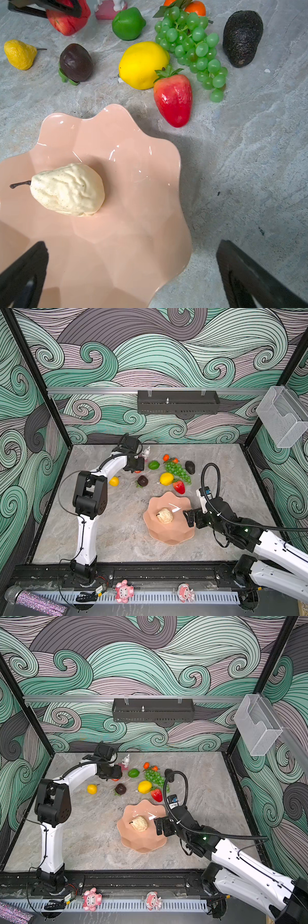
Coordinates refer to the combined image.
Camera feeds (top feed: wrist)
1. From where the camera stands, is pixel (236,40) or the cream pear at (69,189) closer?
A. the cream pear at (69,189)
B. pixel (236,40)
A
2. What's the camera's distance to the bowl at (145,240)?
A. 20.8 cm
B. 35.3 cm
A
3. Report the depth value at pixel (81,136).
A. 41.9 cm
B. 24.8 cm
B
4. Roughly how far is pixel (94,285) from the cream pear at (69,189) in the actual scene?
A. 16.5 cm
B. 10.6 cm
B
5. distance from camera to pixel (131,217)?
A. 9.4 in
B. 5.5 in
A
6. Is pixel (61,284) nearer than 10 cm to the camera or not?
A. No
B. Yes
A
